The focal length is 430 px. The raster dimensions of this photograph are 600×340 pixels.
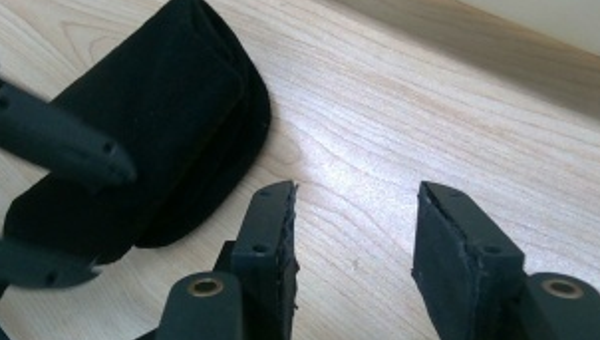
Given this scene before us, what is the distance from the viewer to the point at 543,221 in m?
0.14

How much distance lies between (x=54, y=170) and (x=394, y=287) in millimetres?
113

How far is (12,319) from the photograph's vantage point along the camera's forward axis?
18.7cm

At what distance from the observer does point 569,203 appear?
0.445ft

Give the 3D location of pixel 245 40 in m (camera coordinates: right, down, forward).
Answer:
(-0.025, -0.060, 0.205)

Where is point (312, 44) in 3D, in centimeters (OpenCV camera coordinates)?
(0.6, -5.5, 19.2)

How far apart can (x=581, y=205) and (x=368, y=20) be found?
0.362ft

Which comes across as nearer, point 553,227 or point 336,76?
point 553,227

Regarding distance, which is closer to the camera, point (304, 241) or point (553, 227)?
point (553, 227)

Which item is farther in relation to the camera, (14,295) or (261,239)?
(14,295)

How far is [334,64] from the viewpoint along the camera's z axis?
184mm

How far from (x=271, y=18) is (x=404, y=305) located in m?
0.14

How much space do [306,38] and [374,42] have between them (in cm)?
3.1

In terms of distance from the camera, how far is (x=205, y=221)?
0.17 m

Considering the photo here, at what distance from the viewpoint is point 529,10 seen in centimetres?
15.0

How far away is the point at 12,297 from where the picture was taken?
0.19 m

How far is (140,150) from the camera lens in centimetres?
16.6
